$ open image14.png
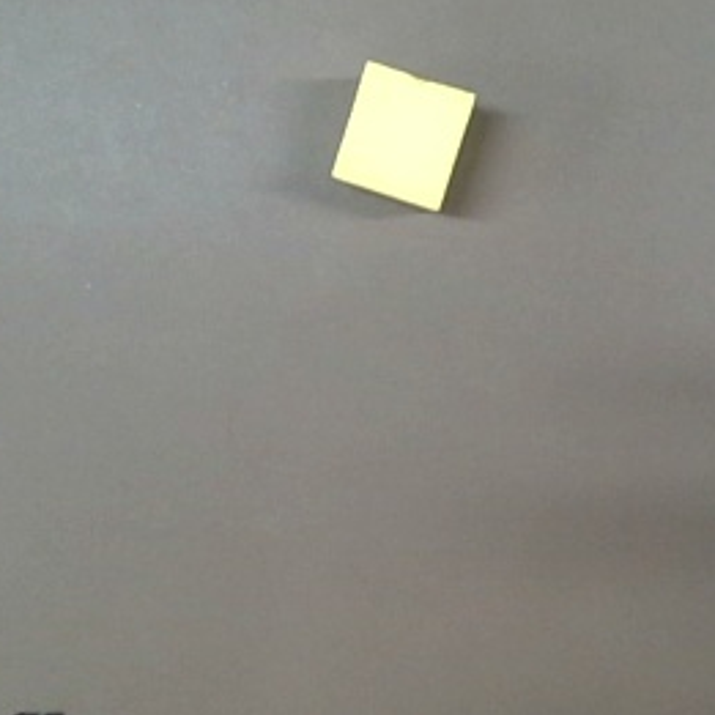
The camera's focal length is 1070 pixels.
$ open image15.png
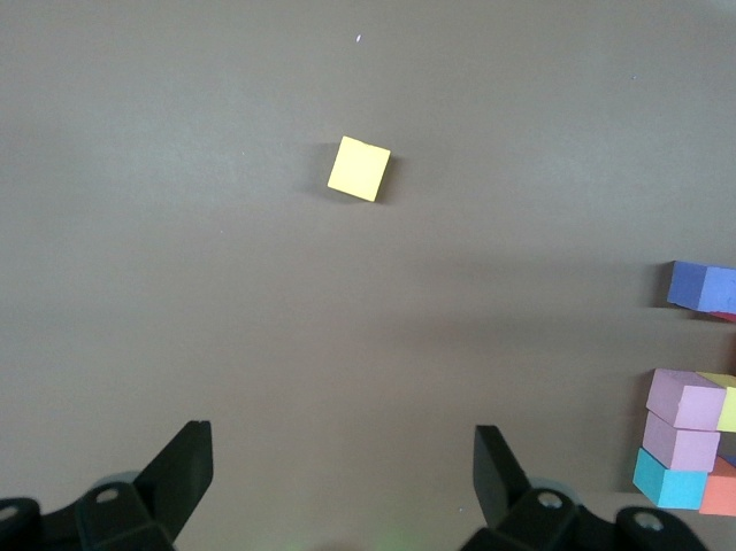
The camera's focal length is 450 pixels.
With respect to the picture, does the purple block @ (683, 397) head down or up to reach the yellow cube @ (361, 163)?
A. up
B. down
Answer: A.
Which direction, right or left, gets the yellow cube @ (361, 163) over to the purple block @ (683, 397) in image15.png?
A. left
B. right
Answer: B.
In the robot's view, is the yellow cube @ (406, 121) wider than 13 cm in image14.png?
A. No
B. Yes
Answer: A.
